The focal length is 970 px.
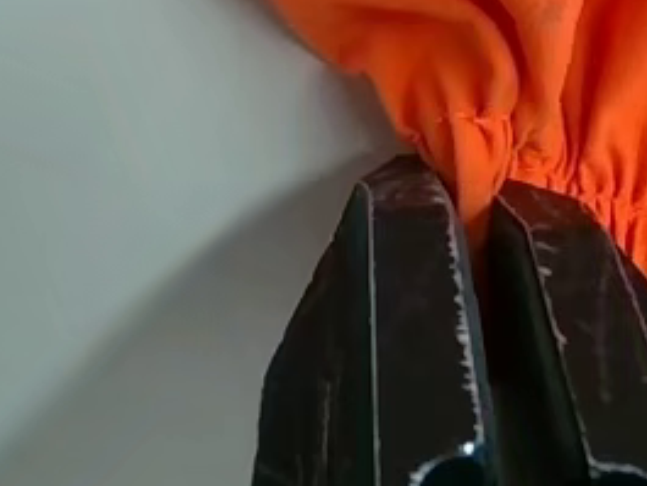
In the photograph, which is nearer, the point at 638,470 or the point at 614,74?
the point at 638,470

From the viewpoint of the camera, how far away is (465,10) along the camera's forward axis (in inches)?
3.38

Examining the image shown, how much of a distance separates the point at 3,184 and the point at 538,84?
5.1 centimetres

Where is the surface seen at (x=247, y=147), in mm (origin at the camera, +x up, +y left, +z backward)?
(10, 8, -100)

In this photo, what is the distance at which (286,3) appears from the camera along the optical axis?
0.090 m

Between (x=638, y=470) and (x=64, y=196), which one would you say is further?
(x=64, y=196)

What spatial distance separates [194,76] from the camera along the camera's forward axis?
96 mm

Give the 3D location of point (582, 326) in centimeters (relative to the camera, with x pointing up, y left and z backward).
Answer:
(-0.6, -1.9, -6.9)

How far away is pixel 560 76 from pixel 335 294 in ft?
0.107

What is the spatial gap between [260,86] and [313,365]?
3.9 cm

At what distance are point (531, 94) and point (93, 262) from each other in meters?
0.045

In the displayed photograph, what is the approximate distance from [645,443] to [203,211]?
5.3 cm

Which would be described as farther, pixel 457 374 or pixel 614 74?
pixel 614 74

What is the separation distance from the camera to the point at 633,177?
10.2 centimetres

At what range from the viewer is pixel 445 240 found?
75mm

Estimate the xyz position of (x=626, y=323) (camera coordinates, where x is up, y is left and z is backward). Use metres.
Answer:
(-0.006, -0.022, -0.070)

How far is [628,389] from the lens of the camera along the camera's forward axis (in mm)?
64

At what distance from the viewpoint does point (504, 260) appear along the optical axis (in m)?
0.076

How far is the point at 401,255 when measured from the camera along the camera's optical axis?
7.4 cm

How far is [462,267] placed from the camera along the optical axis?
0.242 ft

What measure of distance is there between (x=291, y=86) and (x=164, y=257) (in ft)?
0.072
